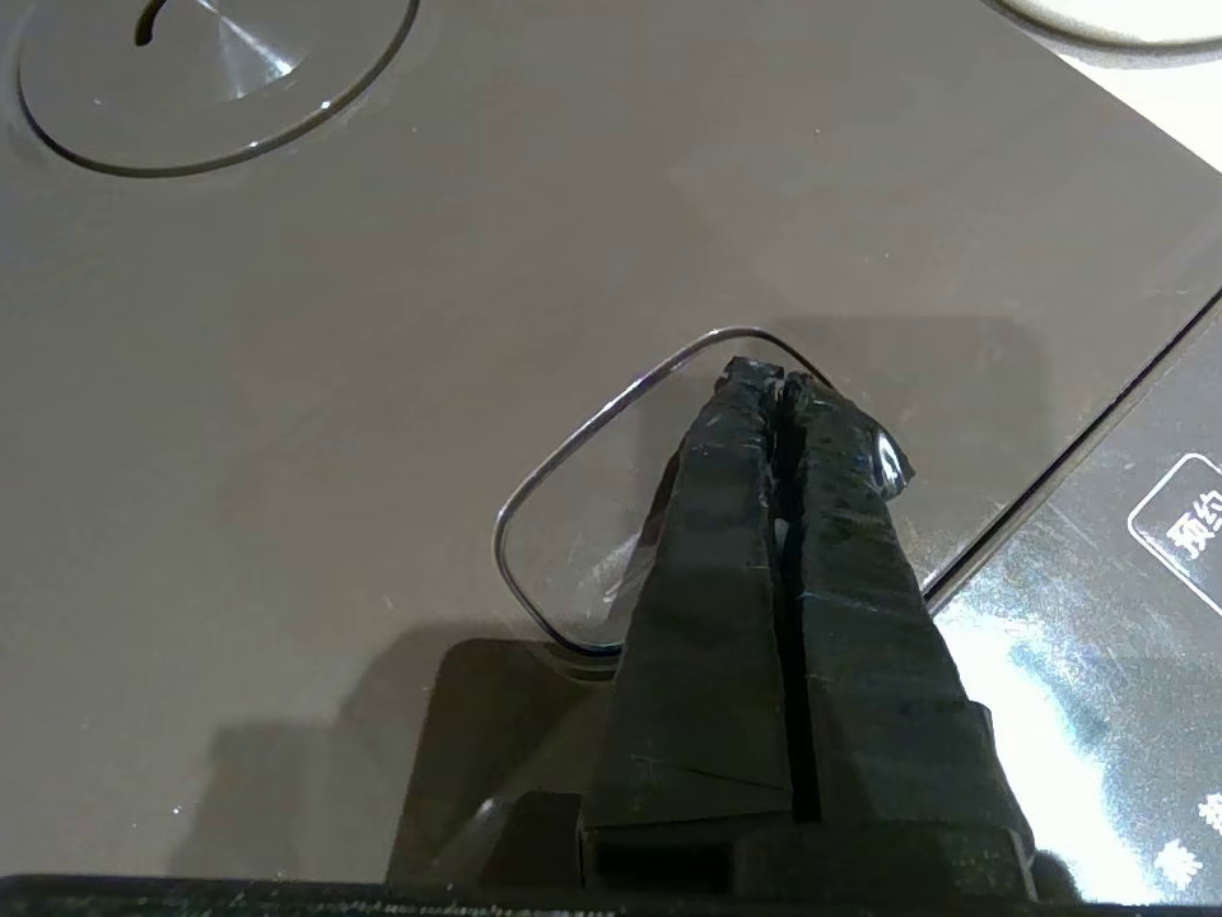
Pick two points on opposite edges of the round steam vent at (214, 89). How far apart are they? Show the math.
Real size ≈ 7.1 cm
Endpoints: (18, 89), (363, 89)
Size in the image = 363 − 18 = 345 px
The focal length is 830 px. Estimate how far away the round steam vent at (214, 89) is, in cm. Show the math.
Distance = focal length × real size ÷ size in the image = 830 × 7.1 ÷ 345 = 17.1 cm
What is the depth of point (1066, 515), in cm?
13.2
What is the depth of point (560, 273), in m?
0.156
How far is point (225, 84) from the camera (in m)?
0.168
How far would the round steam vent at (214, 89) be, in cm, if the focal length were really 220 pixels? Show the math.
Distance = focal length × real size ÷ size in the image = 220 × 7.1 ÷ 345 = 4.5 cm
